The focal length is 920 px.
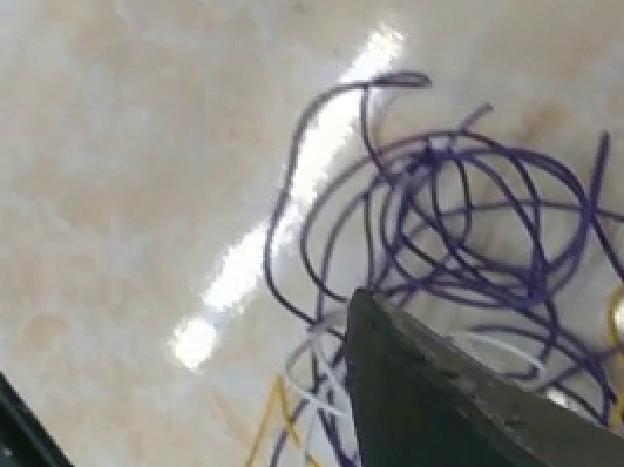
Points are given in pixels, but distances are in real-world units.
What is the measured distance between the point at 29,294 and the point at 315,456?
0.15 m

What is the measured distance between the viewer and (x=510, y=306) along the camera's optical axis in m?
0.29

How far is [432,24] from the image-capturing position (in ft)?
1.00

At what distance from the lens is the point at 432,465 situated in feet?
0.35

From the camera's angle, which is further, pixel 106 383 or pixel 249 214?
pixel 106 383

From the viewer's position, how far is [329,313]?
1.026 feet

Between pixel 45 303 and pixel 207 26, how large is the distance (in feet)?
0.44

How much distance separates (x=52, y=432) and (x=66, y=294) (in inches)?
2.23

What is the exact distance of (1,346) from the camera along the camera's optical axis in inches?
15.17

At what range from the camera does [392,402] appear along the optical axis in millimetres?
124

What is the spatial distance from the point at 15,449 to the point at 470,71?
240 millimetres

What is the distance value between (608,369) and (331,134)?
0.372 feet

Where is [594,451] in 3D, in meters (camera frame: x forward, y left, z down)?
(0.092, -0.026, 0.020)

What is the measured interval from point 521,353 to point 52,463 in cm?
20.2

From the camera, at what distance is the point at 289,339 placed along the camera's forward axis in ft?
1.05

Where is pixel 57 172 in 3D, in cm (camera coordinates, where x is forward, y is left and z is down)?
(37.8, 10.8, -2.6)

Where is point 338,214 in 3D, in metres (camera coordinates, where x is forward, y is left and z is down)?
(0.316, -0.008, -0.007)

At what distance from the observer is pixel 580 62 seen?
28.3cm

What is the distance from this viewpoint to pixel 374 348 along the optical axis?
133 mm
